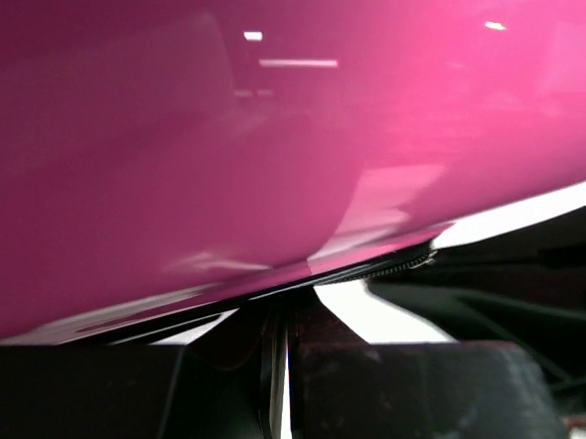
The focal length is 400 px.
the spot at (406, 116) depth from viewpoint - 3 in
camera depth of the spot at (121, 67) - 2 in
camera depth of the spot at (145, 83) - 2 in
